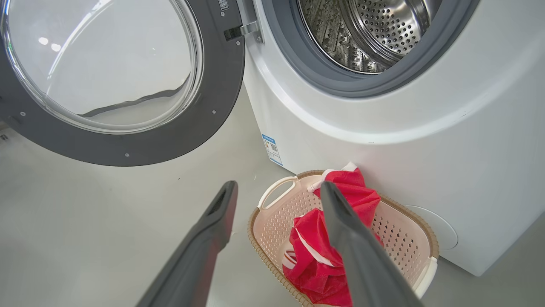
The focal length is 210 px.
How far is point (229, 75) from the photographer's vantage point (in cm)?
45.3

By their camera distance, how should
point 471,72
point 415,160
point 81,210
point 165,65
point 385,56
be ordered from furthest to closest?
point 81,210, point 385,56, point 165,65, point 415,160, point 471,72

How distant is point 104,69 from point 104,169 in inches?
35.24

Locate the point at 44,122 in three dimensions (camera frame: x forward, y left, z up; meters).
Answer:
(0.353, 0.402, 0.054)

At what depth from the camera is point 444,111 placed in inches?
10.19

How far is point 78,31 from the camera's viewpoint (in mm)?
306

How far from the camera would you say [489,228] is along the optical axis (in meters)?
0.278

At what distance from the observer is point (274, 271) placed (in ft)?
1.156

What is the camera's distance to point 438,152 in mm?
280

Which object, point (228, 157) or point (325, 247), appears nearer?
point (325, 247)

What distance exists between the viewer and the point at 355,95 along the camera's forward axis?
35.4 centimetres

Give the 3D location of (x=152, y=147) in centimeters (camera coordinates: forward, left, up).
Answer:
(45.9, 26.2, 1.1)

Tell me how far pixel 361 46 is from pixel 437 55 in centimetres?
42.9

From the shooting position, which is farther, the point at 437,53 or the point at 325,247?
the point at 325,247

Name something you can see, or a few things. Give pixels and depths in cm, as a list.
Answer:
- shiny drum (362, 34): 60.2 cm

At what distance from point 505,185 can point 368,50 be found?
0.509m

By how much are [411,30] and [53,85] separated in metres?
0.784

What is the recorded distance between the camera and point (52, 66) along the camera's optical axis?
1.007ft
